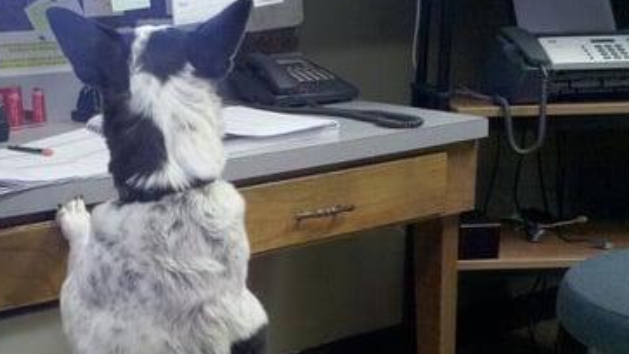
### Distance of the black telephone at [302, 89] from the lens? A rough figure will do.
100 inches.

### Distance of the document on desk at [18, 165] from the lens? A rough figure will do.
80 inches.

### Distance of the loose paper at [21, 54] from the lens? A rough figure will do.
99 inches.

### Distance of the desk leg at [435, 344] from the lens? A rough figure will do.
102 inches.

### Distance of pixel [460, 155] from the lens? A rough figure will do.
95 inches.

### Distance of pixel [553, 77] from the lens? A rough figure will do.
102 inches.

